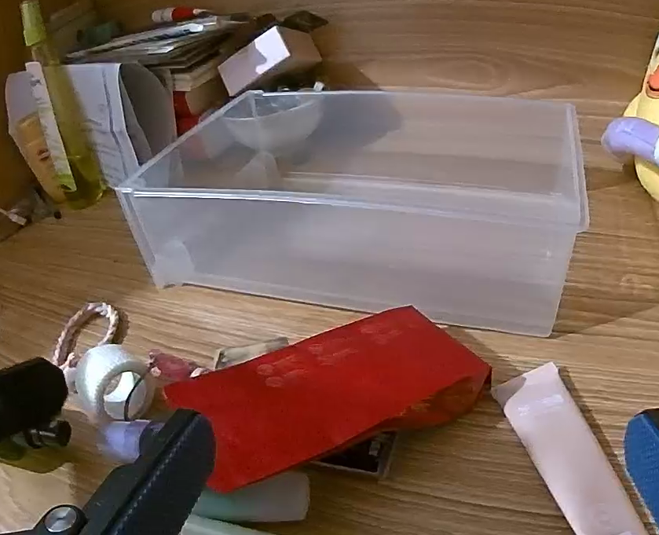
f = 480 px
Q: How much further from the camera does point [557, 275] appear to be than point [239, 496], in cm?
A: 3.5 centimeters
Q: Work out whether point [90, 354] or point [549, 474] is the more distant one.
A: point [90, 354]
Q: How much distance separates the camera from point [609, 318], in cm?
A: 23.2 centimeters
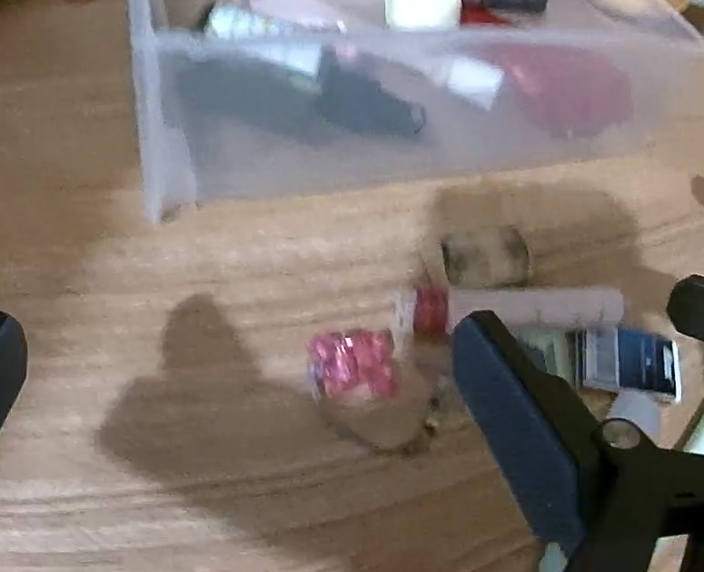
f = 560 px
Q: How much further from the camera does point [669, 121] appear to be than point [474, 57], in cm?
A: 13.4 centimeters
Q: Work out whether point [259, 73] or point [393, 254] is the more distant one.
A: point [393, 254]
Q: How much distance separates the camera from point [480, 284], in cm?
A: 19.4 centimeters
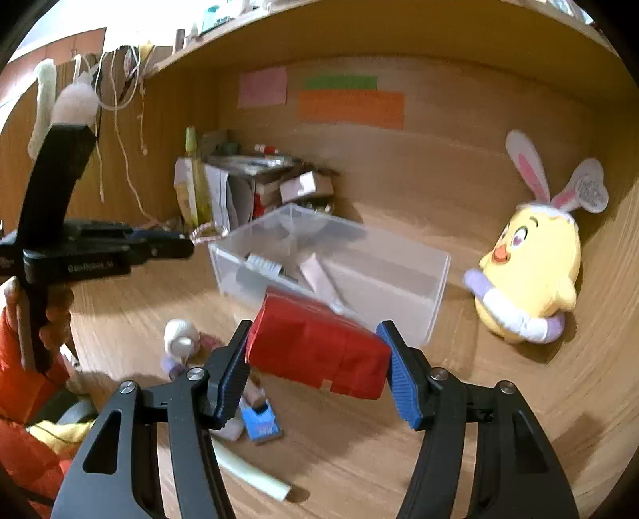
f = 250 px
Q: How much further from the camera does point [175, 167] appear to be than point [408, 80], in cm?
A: 19.2 centimeters
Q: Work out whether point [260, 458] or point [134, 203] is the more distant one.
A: point [134, 203]
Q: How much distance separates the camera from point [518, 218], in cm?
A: 22.2 centimeters
